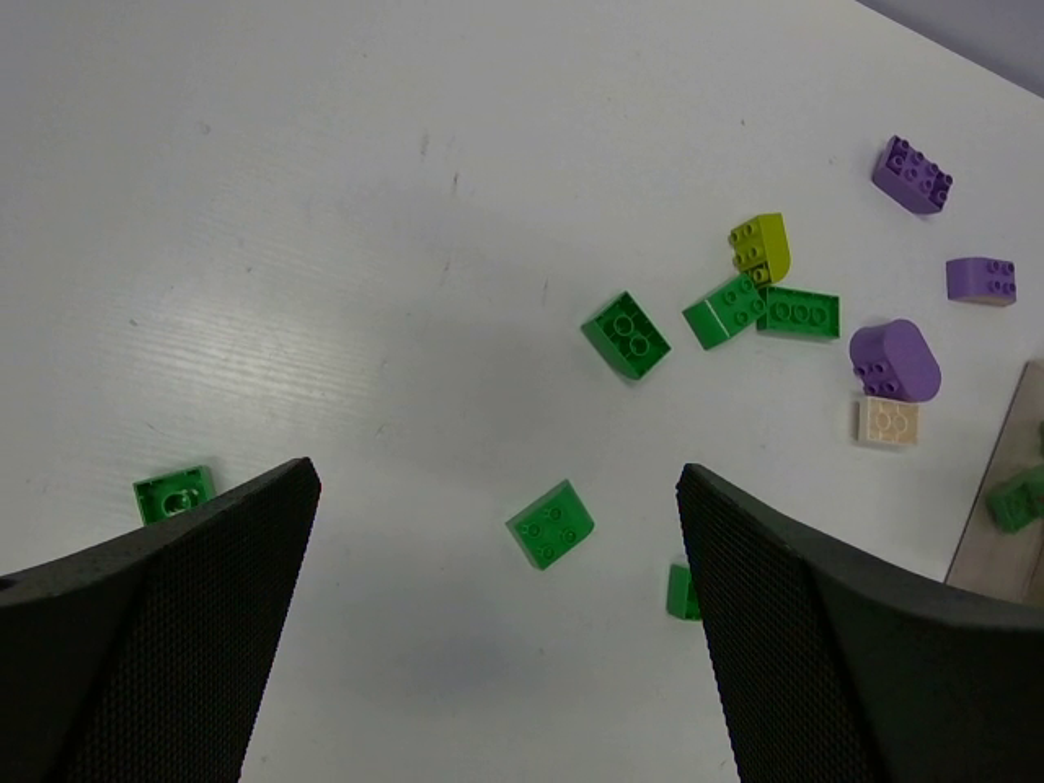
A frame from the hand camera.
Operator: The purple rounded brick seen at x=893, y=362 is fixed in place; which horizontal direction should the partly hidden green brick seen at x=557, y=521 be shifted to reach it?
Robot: right
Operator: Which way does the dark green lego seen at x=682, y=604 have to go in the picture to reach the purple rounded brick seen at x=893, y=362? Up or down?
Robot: up
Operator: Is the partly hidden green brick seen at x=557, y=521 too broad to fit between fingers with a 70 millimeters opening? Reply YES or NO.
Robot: NO
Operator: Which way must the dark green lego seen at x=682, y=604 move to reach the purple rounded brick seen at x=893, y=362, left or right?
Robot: right
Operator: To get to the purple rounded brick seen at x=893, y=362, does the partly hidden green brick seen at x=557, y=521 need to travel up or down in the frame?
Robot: up
